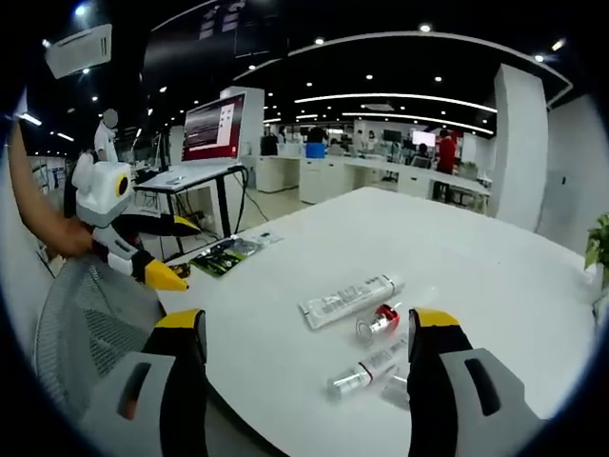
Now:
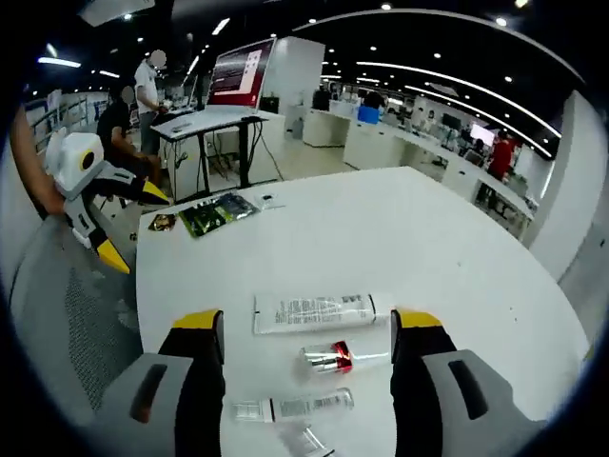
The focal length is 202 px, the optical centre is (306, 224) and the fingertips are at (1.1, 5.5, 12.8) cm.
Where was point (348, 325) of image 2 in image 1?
[379, 298]
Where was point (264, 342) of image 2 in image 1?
[323, 331]
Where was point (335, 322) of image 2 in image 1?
[369, 298]
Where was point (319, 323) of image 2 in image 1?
[358, 302]
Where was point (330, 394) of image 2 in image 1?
[397, 340]
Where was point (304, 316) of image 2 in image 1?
[345, 302]
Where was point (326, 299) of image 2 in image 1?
[355, 286]
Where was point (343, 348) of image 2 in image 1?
[386, 307]
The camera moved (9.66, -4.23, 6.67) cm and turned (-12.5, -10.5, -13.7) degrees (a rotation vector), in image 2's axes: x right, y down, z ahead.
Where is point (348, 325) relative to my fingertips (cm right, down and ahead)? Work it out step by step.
Match in image 1: (379, 298)
Lens distortion: small
With the camera's turn undone = (379, 298) rotated by (12.5, 10.5, 13.7) degrees = (402, 274)
Shift in x = 402 − 348 = 54 px
Pixels from centre = 402 − 306 = 96 px
Depth = (focal length × move right − pixels from centre × move ahead) ÷ shift = (202 × 9.66 − 96 × 6.67) ÷ 54 = (1951.32 − 640.32) ÷ 54 = 1311 ÷ 54 = 24.3 cm
Right of the camera ≈ 5.7 cm
Down from the camera ≈ 13.5 cm
Offset = (right, down, depth) − fingertips = (5.7, 13.5, 24.3) − (1.1, 5.5, 12.8) = (4.6, 8.0, 11.5) cm
Between the fingers? no
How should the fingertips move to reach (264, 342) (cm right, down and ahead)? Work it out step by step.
Match in image 1: (323, 331)
Lens distortion: too large to triangulate
Estimated depth ≈ 21.5 cm
Right of the camera ≈ -5.2 cm
Down from the camera ≈ 14.5 cm
Offset = (right, down, depth) − fingertips = (-5.2, 14.5, 21.5) − (1.1, 5.5, 12.8) = (-6.3, 9.0, 8.7) cm
Between the fingers? no
